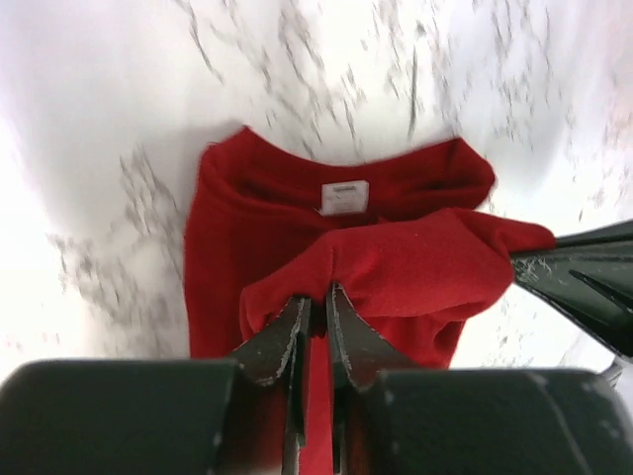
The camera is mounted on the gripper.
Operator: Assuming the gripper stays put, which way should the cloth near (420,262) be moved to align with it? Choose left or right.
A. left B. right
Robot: A
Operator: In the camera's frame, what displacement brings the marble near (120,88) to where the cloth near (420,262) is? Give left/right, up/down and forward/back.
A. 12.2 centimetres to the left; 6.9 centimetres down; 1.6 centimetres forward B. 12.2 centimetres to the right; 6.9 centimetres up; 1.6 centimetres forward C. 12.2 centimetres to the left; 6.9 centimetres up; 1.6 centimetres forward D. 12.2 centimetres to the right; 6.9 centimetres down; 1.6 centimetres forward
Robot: D
